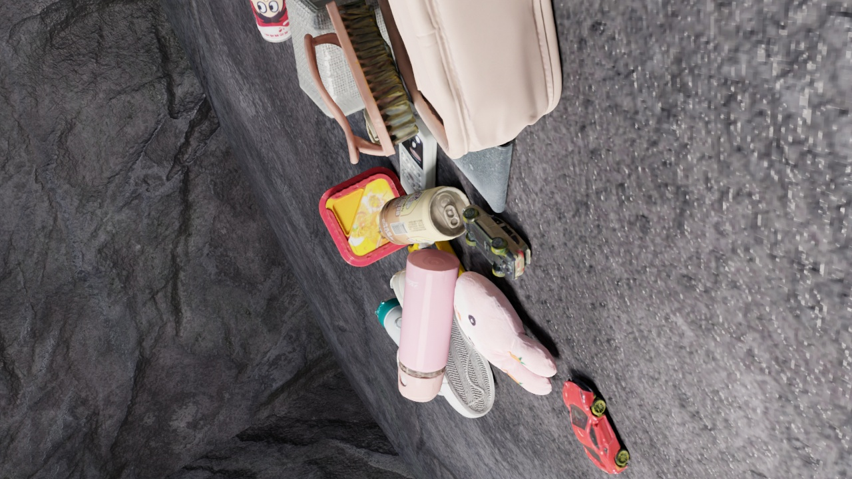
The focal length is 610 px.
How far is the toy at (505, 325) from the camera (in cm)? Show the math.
Edge pixels: (457, 278), (548, 394)
Actual span across the line of sight: about 16.8 cm
Apparent span = sqrt((548 - 457)^2 + (394 - 278)^2) = 147 px
Depth = focal length * actual span / apparent span = 610 * 16.8 / 147 = 69.7 cm
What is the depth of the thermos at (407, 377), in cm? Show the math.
Edge pixels: (395, 298), (426, 401)
Actual span across the line of sight: about 19.1 cm
Apparent span = sqrt((426 - 395)^2 + (401 - 298)^2) = 108 px
Depth = focal length * actual span / apparent span = 610 * 19.1 / 108 = 107.9 cm
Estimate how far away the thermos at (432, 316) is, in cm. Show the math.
Edge pixels: (434, 249), (416, 401)
Actual span across the line of sight: about 19.8 cm
Apparent span = sqrt((434 - 416)^2 + (401 - 249)^2) = 153 px
Depth = focal length * actual span / apparent span = 610 * 19.8 / 153 = 78.9 cm
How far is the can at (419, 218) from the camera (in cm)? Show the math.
Edge pixels: (379, 217), (470, 204)
Actual span across the line of sight: about 10.4 cm
Apparent span = sqrt((470 - 379)^2 + (217 - 204)^2) = 92 px
Depth = focal length * actual span / apparent span = 610 * 10.4 / 92 = 69.0 cm
